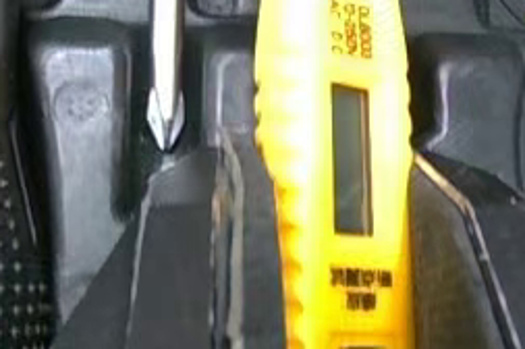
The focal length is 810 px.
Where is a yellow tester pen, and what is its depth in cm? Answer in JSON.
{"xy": [341, 175], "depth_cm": 8.8}
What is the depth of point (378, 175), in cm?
9.0
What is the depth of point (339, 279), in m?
0.085
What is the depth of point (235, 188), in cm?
8.1
